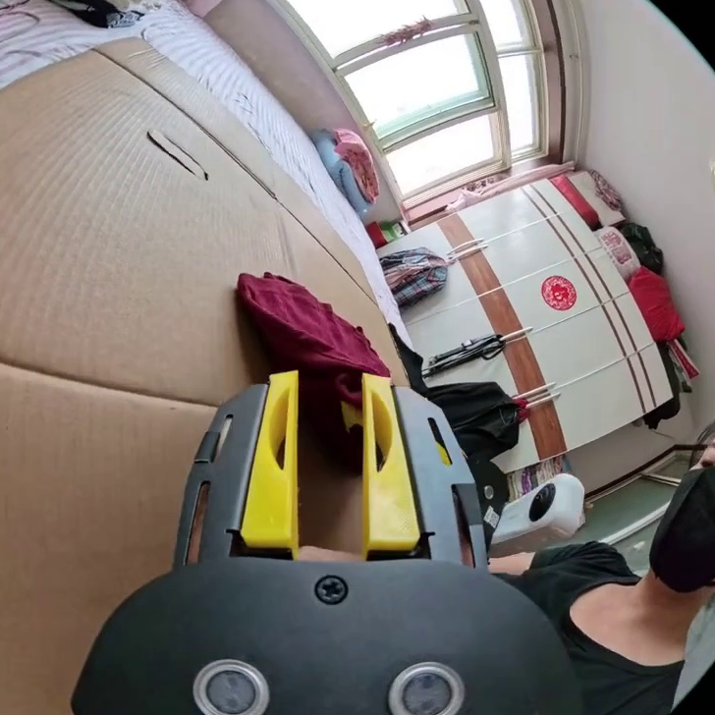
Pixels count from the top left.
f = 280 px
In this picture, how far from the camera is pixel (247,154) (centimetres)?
Looks like 83.1 centimetres.

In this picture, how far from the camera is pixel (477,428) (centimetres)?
Looks like 350.7 centimetres.

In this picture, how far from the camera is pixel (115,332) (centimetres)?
Looks like 24.1 centimetres.

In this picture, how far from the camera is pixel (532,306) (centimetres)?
Looks like 382.7 centimetres.

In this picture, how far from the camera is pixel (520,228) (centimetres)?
Looks like 417.8 centimetres.

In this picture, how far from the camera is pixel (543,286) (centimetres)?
Looks like 381.3 centimetres.

